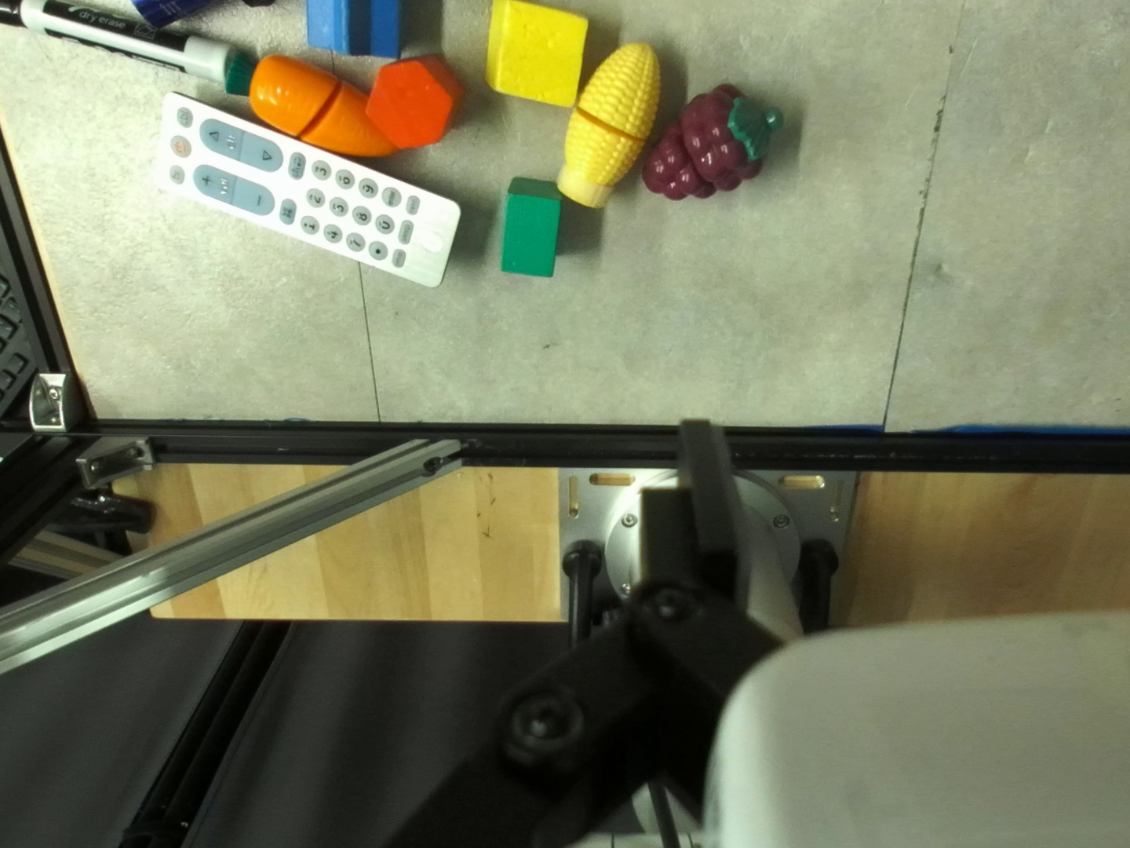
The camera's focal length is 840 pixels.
Find the true width of the remote. Tell me briefly. -> 4.6 centimetres wide.
Grasp planning: width of the toy corn? Tell me briefly. -> Around 3.5 centimetres, I'd say.
From the image, estimate how long the toy corn really is. Tell me briefly. -> I'd guess 7.8 centimetres.
Please estimate the real-world length of the remote, taking its longest visible dimension. Tell me briefly. -> That's around 14.9 centimetres.
